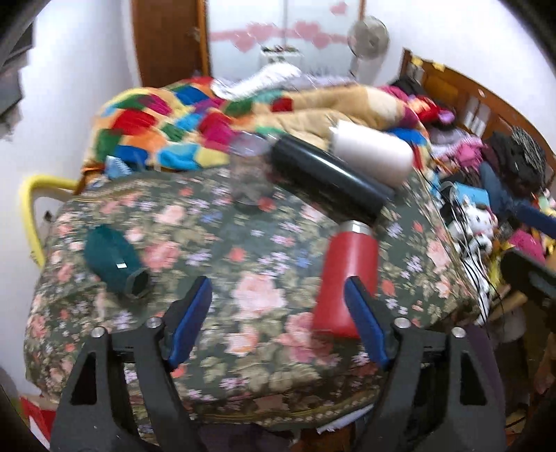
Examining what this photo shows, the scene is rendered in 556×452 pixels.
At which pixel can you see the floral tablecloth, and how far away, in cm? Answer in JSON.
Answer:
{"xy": [243, 250], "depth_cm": 26.6}

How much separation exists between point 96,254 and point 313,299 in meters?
0.26

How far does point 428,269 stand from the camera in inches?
9.84

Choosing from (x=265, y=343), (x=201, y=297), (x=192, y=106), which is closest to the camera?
(x=201, y=297)

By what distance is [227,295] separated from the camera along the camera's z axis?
0.23m

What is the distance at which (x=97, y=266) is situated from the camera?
17.9cm

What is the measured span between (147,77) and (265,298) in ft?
9.70

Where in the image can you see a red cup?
(348,274)

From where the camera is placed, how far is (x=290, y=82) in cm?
71.6

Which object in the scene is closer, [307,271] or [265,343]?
[265,343]

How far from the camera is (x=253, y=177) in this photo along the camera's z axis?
0.927ft

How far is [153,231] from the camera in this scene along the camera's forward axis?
0.28 meters

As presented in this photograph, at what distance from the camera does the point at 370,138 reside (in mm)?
293

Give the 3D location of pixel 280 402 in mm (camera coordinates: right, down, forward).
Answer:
(3, 285, 255)

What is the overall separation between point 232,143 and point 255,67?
198.6 centimetres

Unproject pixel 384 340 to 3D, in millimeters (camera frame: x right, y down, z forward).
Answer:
(40, 44, 65)

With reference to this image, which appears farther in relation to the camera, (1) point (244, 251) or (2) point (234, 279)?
(1) point (244, 251)

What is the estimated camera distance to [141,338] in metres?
0.06

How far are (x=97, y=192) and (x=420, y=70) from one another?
191.0 cm
